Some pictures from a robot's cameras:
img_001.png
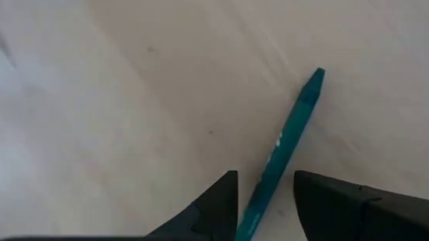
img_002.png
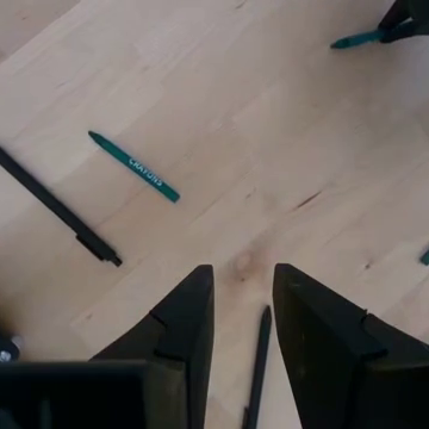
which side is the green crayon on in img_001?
Right

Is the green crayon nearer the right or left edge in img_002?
Left

